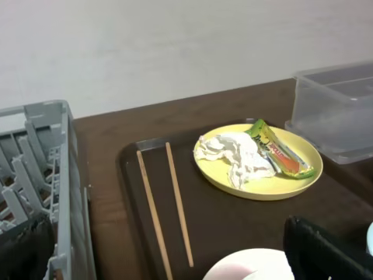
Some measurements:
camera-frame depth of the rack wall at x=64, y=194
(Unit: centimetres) 21.6cm.
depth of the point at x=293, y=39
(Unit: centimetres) 69.2cm.
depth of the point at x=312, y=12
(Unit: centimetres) 67.5cm.
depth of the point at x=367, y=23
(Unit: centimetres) 75.7cm.
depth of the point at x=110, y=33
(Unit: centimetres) 52.1cm.
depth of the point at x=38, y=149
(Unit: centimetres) 40.6cm.
